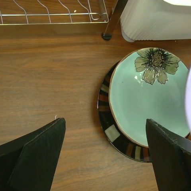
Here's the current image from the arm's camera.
the bin at (163,22) left/right from fingers (cm): right 10
the bin at (163,22) ahead of fingertips along the approach axis (cm): 21
